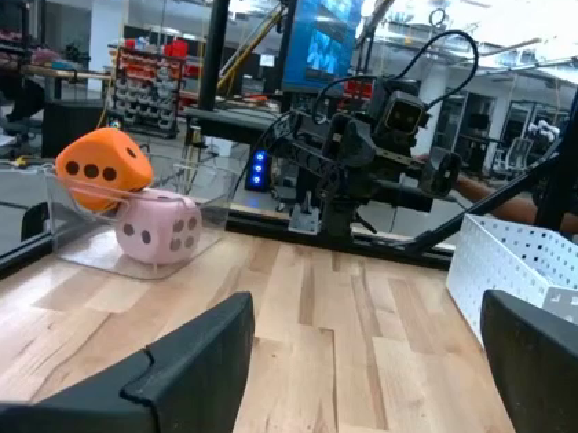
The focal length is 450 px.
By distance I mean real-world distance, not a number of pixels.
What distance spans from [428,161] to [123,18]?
463.1 cm

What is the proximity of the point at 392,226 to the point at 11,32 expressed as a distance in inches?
160.22

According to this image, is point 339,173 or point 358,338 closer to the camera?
point 358,338

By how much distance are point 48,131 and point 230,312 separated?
4.406 m

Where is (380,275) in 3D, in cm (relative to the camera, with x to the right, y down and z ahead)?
(14.5, 9.3, 69.0)

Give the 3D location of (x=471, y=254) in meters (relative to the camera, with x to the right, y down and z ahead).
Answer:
(0.257, 0.054, 0.604)

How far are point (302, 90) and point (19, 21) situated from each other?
384.1 centimetres

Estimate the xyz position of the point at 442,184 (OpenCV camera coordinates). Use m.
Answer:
(0.206, -0.042, 0.583)

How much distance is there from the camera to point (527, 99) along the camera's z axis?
4.239 metres

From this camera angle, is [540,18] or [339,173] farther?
[540,18]

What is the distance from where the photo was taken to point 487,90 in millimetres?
4307

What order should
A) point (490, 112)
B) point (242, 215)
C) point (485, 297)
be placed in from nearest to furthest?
point (485, 297) → point (242, 215) → point (490, 112)

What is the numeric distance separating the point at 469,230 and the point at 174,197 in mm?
417

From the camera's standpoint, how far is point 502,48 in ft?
13.778

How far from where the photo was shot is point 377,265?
0.731 metres

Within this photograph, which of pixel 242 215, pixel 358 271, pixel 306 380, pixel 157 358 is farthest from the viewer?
pixel 242 215

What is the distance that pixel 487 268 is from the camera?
1.782 ft

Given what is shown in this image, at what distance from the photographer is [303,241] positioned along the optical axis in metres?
0.775

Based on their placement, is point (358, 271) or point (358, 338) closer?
point (358, 338)

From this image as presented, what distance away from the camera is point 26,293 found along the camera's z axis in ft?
1.575

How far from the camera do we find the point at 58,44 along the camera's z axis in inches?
174.18

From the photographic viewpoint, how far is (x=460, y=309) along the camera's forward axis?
0.610 metres

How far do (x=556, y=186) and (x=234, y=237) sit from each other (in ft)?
1.795
